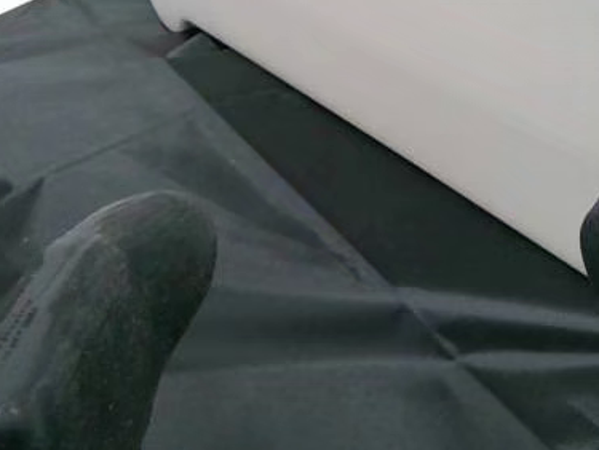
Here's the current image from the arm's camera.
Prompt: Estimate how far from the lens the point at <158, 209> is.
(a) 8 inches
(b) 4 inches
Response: (b)

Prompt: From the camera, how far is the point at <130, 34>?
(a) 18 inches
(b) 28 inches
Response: (a)

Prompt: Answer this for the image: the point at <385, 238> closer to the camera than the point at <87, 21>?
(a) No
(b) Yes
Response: (b)

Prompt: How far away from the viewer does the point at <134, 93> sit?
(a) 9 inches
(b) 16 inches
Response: (b)

